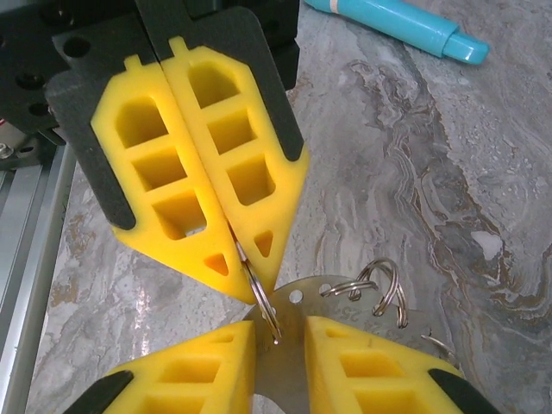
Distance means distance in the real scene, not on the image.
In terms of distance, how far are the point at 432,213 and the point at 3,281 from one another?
0.988 feet

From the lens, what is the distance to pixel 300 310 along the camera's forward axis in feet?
0.34

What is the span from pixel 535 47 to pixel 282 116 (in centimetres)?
40.3

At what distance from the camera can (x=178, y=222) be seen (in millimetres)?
90

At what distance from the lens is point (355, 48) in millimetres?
362

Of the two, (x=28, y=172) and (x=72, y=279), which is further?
(x=28, y=172)

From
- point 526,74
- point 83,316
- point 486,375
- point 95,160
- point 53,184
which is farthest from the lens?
point 526,74

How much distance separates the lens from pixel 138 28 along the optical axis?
0.266ft

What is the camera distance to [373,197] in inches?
9.81

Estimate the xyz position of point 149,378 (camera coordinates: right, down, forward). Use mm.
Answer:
(-24, 32, 63)

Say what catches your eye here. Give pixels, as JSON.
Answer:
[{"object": "keyring", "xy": [263, 303]}]

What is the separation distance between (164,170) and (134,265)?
0.17m

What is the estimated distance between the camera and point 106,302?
0.701 feet

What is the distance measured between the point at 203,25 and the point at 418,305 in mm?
190

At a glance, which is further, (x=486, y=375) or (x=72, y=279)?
(x=72, y=279)

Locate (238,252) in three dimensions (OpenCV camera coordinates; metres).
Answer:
(-0.010, 0.011, 0.083)

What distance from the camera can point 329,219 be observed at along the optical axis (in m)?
0.24

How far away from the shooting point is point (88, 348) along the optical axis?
197 mm
